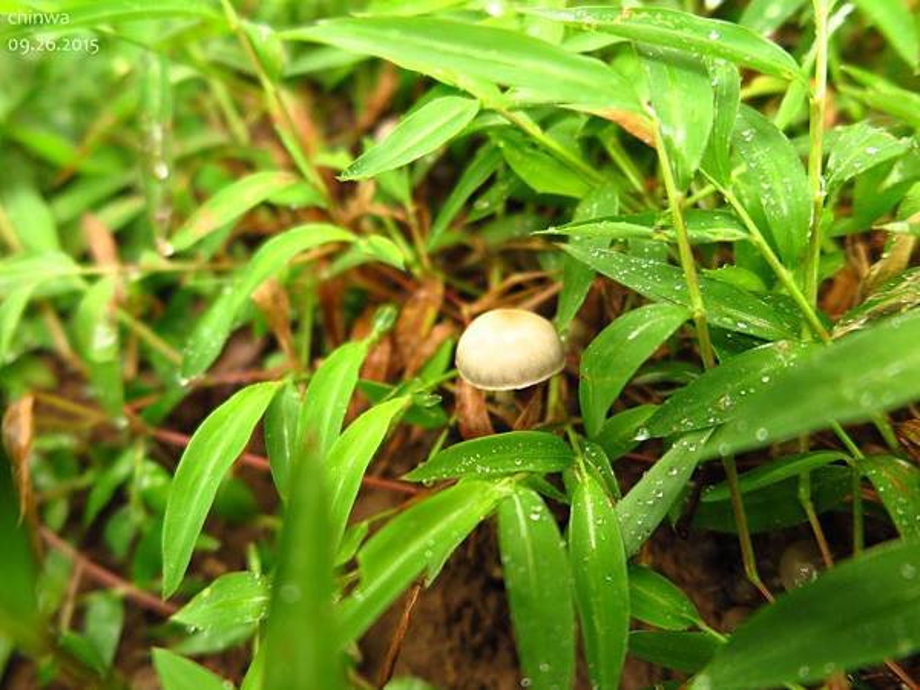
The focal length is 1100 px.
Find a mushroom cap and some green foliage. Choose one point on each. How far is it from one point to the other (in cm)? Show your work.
Mushroom cap: pixel (509, 350), depth ≈ 21.6 cm
Green foliage: pixel (206, 476), depth ≈ 20.3 cm
Difference across the image ≈ 6.1 cm
Depth difference = 21.6 − 20.3 = 1.3 cm
Distance = √(difference across the image² + depth difference²) = √(6.1² + 1.3²) = 6.2 cm
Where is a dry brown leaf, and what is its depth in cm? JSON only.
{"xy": [278, 315], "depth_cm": 26.0}
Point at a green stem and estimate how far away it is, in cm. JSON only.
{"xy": [709, 354], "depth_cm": 19.5}
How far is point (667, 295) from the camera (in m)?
0.196
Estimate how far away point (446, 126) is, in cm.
21.0
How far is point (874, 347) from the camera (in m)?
0.154
